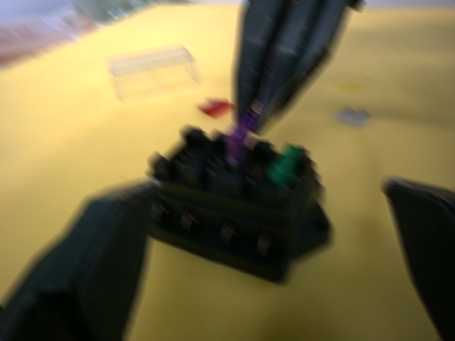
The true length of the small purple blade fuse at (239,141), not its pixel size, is 0.02m.
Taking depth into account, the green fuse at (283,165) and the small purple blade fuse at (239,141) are 0.02m apart.
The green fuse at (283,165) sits 0.12m from the camera.
